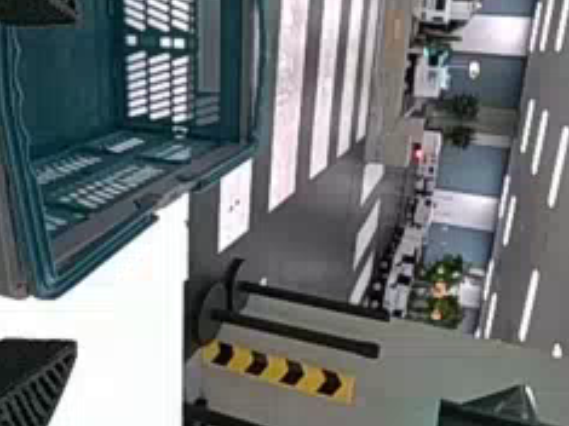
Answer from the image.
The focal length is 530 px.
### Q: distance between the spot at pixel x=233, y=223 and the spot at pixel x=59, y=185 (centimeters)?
251.3 centimeters

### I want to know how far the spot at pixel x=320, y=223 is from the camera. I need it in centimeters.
494.5 centimeters

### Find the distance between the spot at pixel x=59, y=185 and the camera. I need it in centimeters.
39.7 centimeters

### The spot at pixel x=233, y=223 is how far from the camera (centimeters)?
290.7 centimeters

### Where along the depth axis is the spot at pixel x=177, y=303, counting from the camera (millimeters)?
752 millimeters

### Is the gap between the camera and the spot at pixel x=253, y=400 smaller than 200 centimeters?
No

